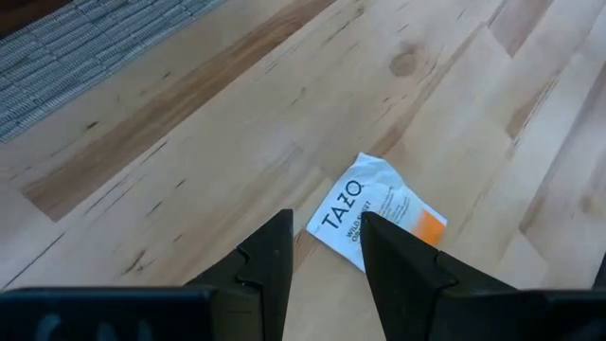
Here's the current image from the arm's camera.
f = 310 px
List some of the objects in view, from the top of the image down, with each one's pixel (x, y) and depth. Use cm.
gray woven placemat: [53, 60]; 14.7 cm
white tea bag packet: [371, 185]; 19.7 cm

